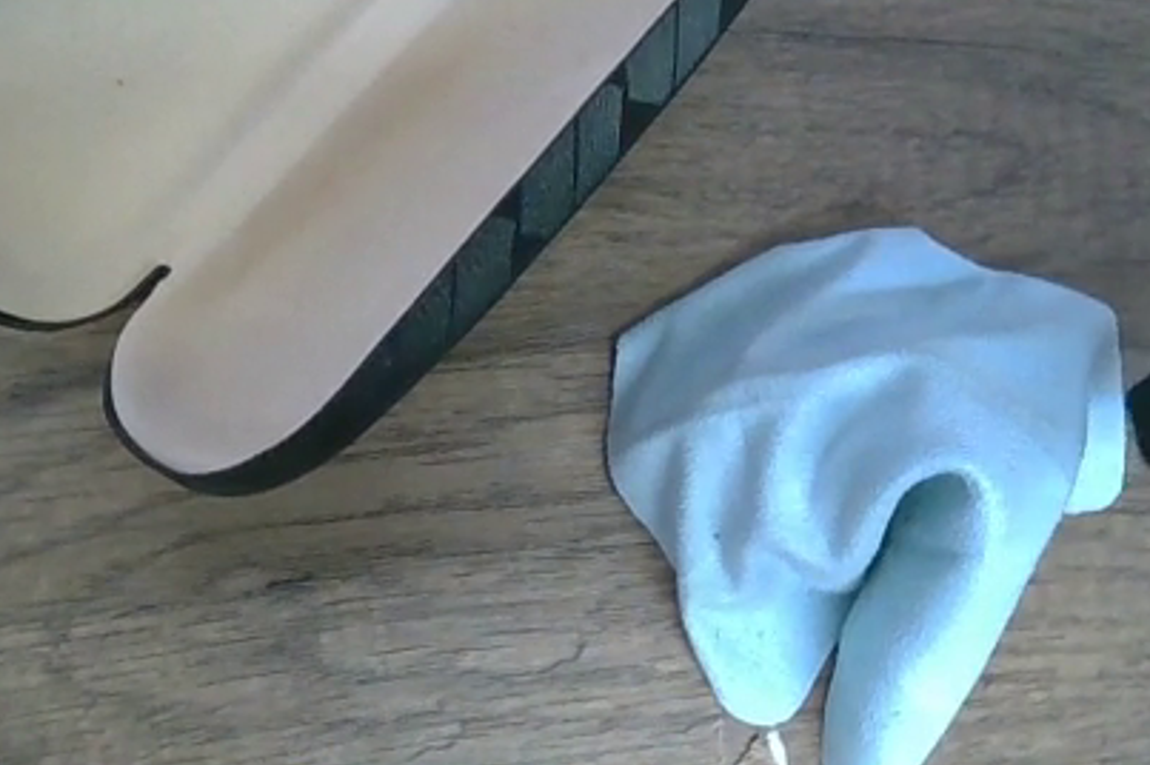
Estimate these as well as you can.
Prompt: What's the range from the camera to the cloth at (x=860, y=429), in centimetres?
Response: Approx. 17.1 cm.

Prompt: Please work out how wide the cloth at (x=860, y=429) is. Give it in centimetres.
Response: Approx. 8.0 cm.

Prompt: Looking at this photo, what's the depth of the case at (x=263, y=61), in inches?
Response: Approx. 7.8 in.

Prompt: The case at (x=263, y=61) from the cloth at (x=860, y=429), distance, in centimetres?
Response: Approx. 12.1 cm.

